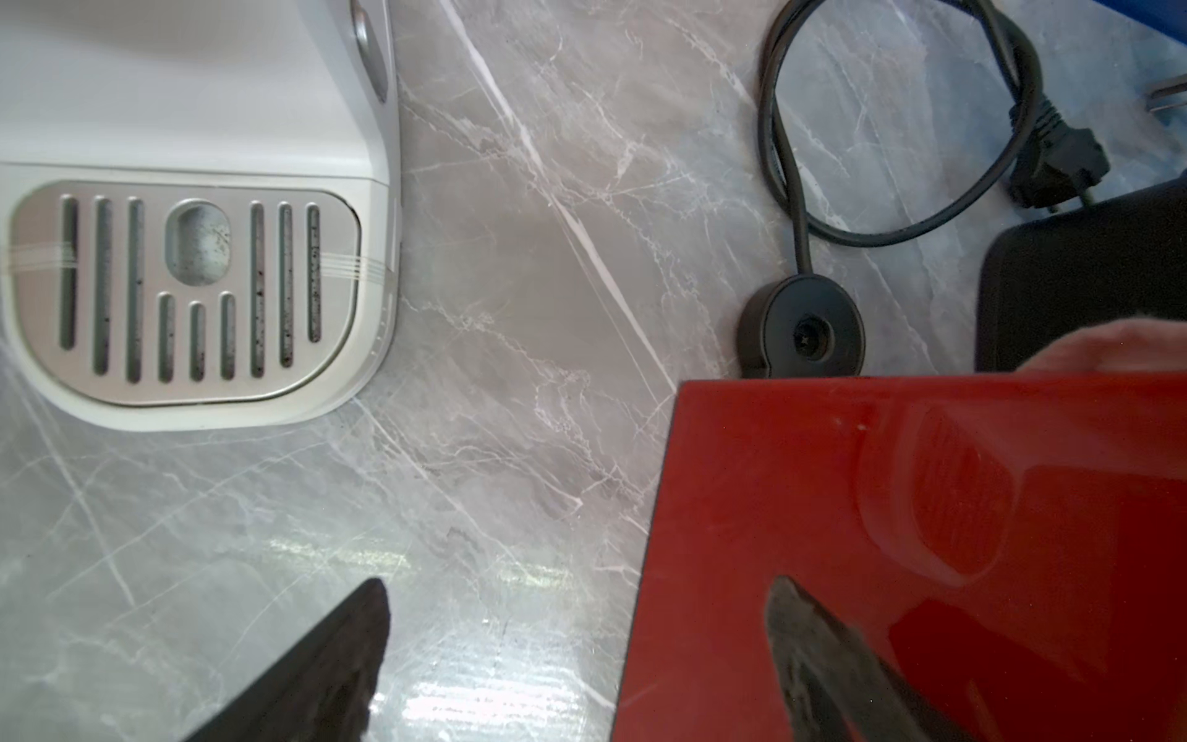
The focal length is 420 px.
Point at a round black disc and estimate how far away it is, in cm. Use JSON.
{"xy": [801, 336], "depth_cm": 20.3}
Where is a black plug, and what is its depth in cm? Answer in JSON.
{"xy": [1061, 166], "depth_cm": 23.2}
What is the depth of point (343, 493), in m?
0.17
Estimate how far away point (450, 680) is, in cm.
17.1
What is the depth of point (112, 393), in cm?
13.4
